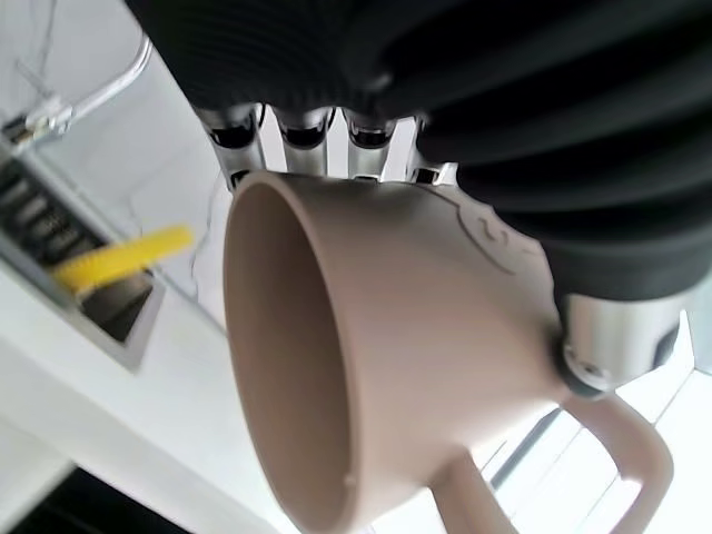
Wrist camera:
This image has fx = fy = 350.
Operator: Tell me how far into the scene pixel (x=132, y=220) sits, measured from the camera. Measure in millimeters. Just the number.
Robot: 699
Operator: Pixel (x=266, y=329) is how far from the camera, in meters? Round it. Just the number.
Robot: 0.15
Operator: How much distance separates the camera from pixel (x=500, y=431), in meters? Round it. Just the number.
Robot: 0.09
